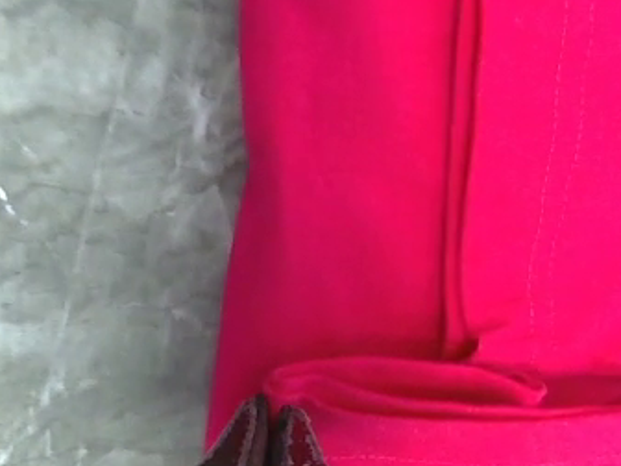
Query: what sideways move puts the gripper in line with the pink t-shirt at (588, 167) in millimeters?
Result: For the pink t-shirt at (588, 167): 68 mm right.
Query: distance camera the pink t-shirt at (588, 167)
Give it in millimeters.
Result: It's 160 mm away.
